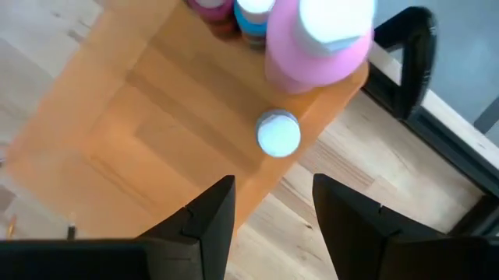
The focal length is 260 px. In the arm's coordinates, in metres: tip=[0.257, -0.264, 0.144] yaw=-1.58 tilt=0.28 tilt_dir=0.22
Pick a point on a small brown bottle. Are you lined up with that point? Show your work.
Small brown bottle: at (278, 134)
Going straight down, the gripper lands at: (276, 160)
Gap right in the picture ≈ 0.001 m
Gap up in the picture ≈ 0.017 m
Picture right, in the arm's axes = (cos(yaw), sin(yaw)) = (cos(-1.58), sin(-1.58)) = (-0.009, -1.000)
Picture up, in the arm's axes = (-sin(yaw), cos(yaw)) = (1.000, -0.009)
Move = gap right * picture right + gap up * picture up = 0.001 * (-0.009, -1.000) + 0.017 * (1.000, -0.009) = (0.017, -0.001) m
New position = tip + move = (0.257, -0.264) + (0.017, -0.001) = (0.274, -0.265) m
Distance to move = sqrt(0.017^2 + (-0.001)^2) = 0.017 m
Lined up (within 0.02 m)? 0.017 < 0.02, so yes
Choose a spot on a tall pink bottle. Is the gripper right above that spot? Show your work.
Tall pink bottle: at (316, 39)
Going straight down, the gripper lands at: (276, 160)
Gap right in the picture ≈ 0.012 m
Gap up in the picture ≈ 0.057 m
Picture right, in the arm's axes = (cos(yaw), sin(yaw)) = (cos(-1.58), sin(-1.58)) = (-0.009, -1.000)
Picture up, in the arm's axes = (-sin(yaw), cos(yaw)) = (1.000, -0.009)
Move = gap right * picture right + gap up * picture up = 0.012 * (-0.009, -1.000) + 0.057 * (1.000, -0.009) = (0.057, -0.013) m
New position = tip + move = (0.257, -0.264) + (0.057, -0.013) = (0.314, -0.277) m
Distance to move = sqrt(0.057^2 + (-0.013)^2) = 0.058 m
Lined up (within 0.02 m)? 0.058 >= 0.02, so no
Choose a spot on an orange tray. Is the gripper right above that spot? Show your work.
Orange tray: at (118, 156)
Going straight down, the gripper lands at: (276, 160)
Gap right in the picture ≈ -0.167 m
Gap up in the picture ≈ -0.015 m
Picture right, in the arm's axes = (cos(yaw), sin(yaw)) = (cos(-1.58), sin(-1.58)) = (-0.009, -1.000)
Picture up, in the arm's axes = (-sin(yaw), cos(yaw)) = (1.000, -0.009)
Move = gap right * picture right + gap up * picture up = -0.167 * (-0.009, -1.000) + (-0.015) * (1.000, -0.009) = (-0.013, 0.167) m
New position = tip + move = (0.257, -0.264) + (-0.013, 0.167) = (0.244, -0.097) m
Distance to move = sqrt((-0.013)^2 + 0.167^2) = 0.168 m
Lined up (within 0.02 m)? 0.168 >= 0.02, so no
